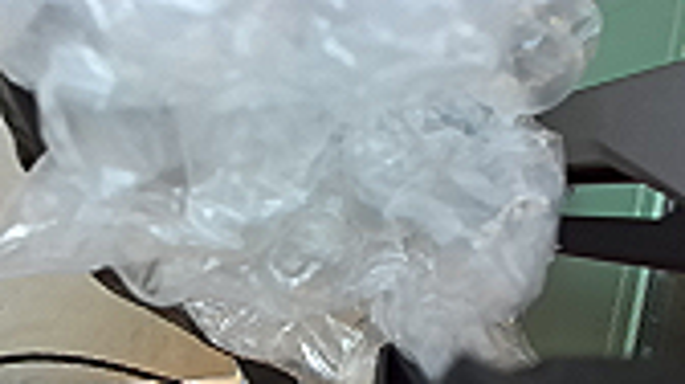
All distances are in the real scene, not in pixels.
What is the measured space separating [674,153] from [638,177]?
15 mm

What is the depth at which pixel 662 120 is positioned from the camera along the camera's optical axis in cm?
13.5

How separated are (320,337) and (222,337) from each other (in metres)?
0.041

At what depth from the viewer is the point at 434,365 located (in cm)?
10.8

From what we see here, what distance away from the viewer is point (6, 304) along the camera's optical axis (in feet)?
1.918

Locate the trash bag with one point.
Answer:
(299,185)

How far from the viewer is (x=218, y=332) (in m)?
0.155

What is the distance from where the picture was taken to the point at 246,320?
15.3cm

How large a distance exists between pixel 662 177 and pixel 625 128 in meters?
0.023

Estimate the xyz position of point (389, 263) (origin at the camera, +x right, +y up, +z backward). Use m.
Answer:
(0.016, -0.025, -0.127)

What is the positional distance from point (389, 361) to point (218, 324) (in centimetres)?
8.1

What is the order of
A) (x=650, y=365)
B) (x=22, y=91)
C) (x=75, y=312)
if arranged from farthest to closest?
1. (x=75, y=312)
2. (x=22, y=91)
3. (x=650, y=365)

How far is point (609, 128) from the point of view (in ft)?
0.486

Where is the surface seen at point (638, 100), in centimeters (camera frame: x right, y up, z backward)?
(11.3, 3.5, -14.1)

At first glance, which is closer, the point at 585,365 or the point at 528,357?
the point at 585,365

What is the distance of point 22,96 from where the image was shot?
0.137 m

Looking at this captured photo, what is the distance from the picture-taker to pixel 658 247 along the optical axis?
147 millimetres
